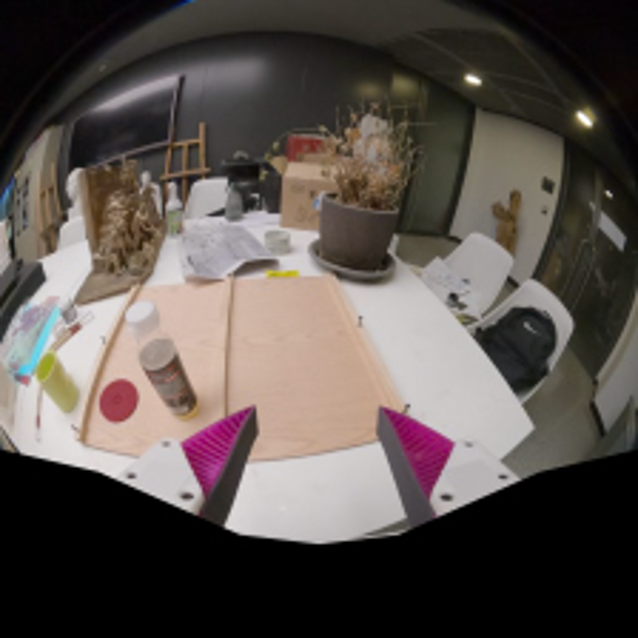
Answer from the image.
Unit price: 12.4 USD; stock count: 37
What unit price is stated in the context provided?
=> The stated unit price is 12.4 USD.
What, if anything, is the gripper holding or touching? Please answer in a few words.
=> Nothing at all.
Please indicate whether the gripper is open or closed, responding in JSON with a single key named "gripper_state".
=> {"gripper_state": "open"}
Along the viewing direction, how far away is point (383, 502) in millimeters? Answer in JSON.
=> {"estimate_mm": 255}
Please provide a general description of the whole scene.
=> The photo shows a white table in a room with dark walls, with a wooden board on the table holding a bottle and a round red item. Around the board are a yellow-green cylindrical container, a sculptural piece, papers, a cardboard box and a potted plant with dry-looking stems. White chairs stand near the table, one of them with a black backpack on it, and two gripper fingers with magenta inner surfaces are visible in the foreground.
